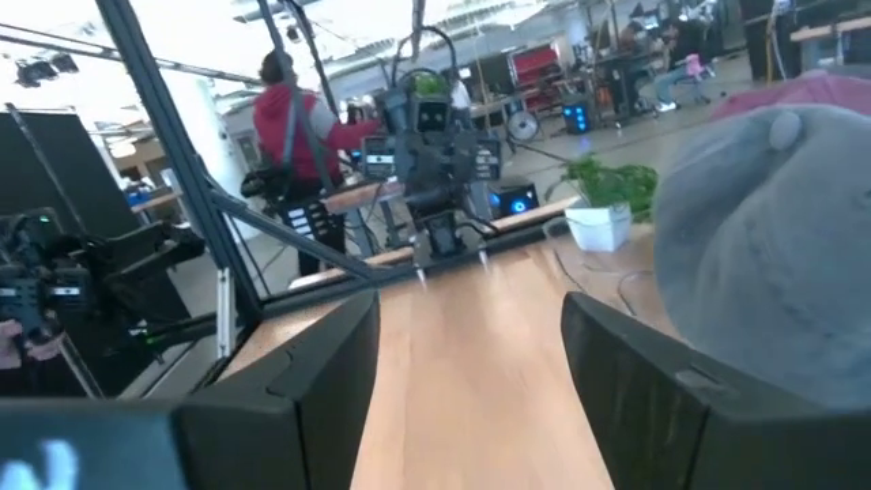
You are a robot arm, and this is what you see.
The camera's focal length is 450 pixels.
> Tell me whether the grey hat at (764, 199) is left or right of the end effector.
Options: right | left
right
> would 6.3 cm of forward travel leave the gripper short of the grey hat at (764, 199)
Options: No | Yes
Yes
